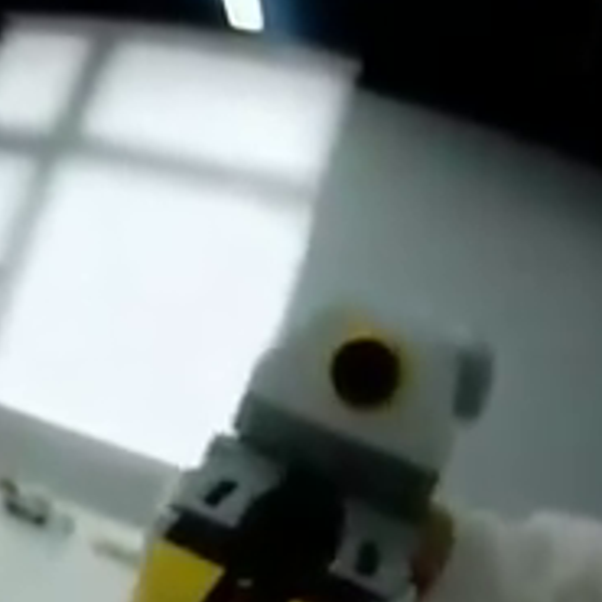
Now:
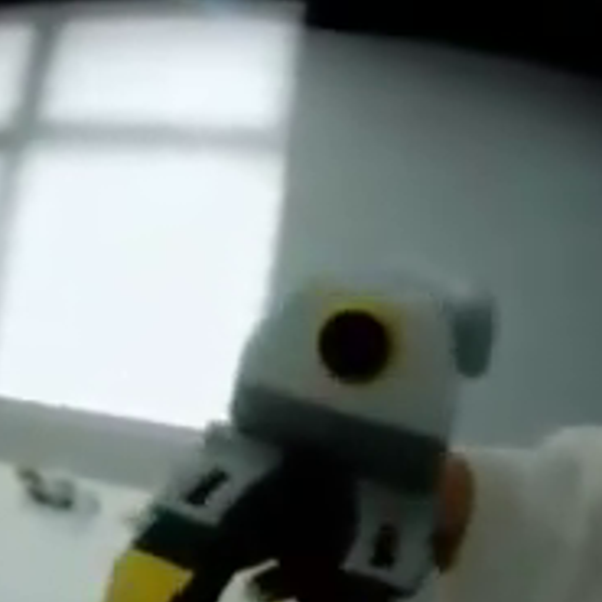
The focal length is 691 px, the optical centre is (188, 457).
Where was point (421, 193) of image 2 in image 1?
[442, 269]
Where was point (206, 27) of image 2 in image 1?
[258, 70]
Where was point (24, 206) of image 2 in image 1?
[48, 216]
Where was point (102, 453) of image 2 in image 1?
[81, 476]
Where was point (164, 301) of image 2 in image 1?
[170, 334]
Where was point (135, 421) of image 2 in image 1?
[117, 448]
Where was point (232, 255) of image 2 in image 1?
[246, 300]
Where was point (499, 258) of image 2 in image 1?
[509, 346]
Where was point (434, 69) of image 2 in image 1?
[475, 149]
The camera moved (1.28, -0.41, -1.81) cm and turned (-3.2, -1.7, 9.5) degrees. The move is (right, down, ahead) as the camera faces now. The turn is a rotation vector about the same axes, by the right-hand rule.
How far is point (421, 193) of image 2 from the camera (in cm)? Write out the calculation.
Match in image 1: (442, 269)
Lens distortion: too large to triangulate
Depth ≈ 228.8 cm
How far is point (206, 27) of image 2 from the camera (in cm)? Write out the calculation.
Match in image 1: (258, 70)
Lens distortion: too large to triangulate
Depth ≈ 237.8 cm
